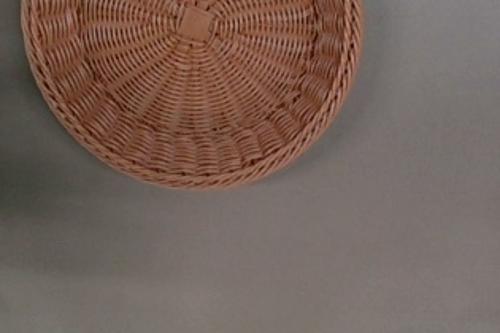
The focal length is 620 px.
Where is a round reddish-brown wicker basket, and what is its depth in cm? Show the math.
Pixel: (192, 15)
Edges: (23, 15), (361, 15)
Span in pixels = 361 - 23 = 338 px
Real span ~ 28.7 cm
Distance = focal length * real span / span in pixels = 620 * 28.7 / 338 = 52.6 cm
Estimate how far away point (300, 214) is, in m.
0.648
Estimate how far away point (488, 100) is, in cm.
60.7
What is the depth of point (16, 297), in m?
0.680
